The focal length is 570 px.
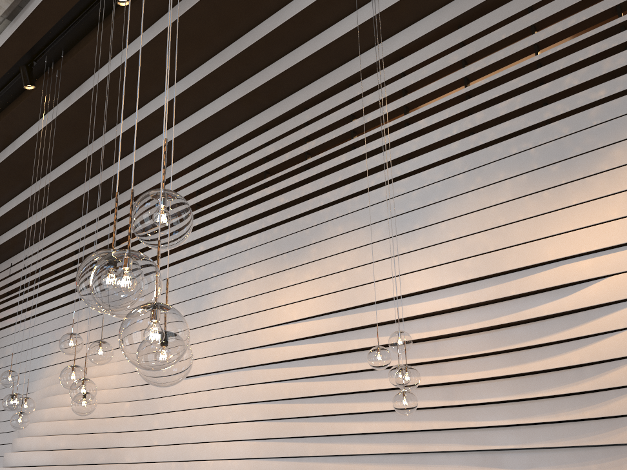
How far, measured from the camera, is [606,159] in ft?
13.1

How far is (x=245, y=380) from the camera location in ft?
18.5

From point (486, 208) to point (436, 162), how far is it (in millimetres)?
653

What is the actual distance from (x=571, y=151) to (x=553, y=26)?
111 cm

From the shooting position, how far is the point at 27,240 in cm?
984

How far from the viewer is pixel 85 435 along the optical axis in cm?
658

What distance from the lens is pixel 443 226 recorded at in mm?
4655

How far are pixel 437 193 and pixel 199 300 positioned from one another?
302 centimetres

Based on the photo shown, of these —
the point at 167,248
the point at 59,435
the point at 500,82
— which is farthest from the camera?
the point at 59,435

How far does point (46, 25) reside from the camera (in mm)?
6086

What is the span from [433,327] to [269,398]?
1.84 metres

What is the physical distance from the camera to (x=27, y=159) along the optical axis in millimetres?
8112

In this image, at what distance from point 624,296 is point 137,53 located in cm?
518

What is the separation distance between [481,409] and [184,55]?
15.3 feet

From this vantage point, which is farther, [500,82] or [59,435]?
[59,435]

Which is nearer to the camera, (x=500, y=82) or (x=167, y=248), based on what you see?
(x=167, y=248)

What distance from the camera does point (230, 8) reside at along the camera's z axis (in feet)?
18.8

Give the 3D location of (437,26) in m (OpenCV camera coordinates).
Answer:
(1.09, -1.83, 5.27)

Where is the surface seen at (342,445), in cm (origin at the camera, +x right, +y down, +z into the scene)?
(26, 192, 500)

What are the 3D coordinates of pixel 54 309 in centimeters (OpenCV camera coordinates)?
(-403, 116, 873)

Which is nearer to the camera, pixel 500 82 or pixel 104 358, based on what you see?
pixel 104 358

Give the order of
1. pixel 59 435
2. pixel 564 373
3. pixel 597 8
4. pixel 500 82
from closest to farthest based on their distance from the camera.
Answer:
pixel 564 373
pixel 597 8
pixel 500 82
pixel 59 435

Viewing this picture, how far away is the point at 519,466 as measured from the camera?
4.34 metres
